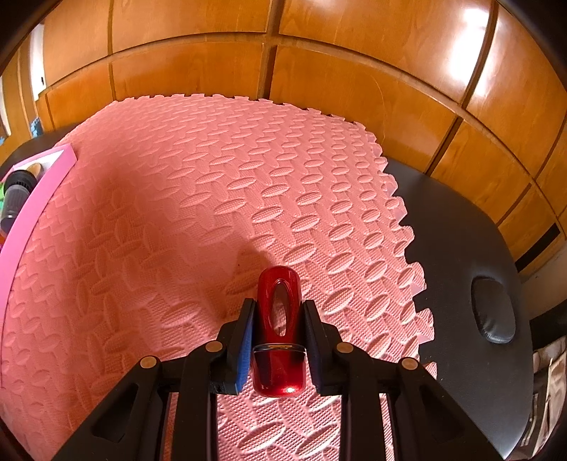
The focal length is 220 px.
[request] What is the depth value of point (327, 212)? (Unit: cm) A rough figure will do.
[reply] 19 centimetres from the camera.
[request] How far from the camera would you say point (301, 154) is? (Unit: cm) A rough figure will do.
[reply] I'd estimate 24 centimetres.
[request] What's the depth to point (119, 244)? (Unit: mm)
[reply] Somewhere near 138 millimetres.
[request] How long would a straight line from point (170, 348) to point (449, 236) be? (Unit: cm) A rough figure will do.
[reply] Just about 36 centimetres.
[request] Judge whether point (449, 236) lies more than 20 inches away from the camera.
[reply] No.
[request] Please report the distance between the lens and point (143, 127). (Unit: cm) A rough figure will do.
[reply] It's 24 centimetres away.
